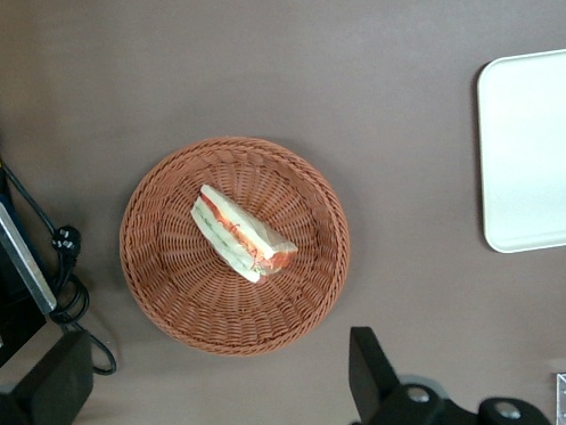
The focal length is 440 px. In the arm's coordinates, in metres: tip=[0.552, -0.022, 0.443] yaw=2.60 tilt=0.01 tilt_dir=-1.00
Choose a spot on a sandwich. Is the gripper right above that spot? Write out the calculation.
Sandwich: at (240, 237)
Spot straight below the gripper: (269, 173)
Error right in the image ~ -0.031 m
Error up in the image ~ -0.063 m
Image right, in the arm's axes = (cos(yaw), sin(yaw)) = (cos(2.60), sin(2.60)) = (-0.857, 0.516)
Image up, in the arm's axes = (-sin(yaw), cos(yaw)) = (-0.516, -0.857)
Move = error right * image right + error up * image up = -0.031 * (-0.857, 0.516) + (-0.063) * (-0.516, -0.857) = (0.059, 0.038) m
New position = tip + move = (0.552, -0.022) + (0.059, 0.038) = (0.611, 0.016) m
Length of the move = sqrt(0.059**2 + 0.038**2) = 0.070 m
Lined up (within 0.02 m)? 0.070 >= 0.02, so no
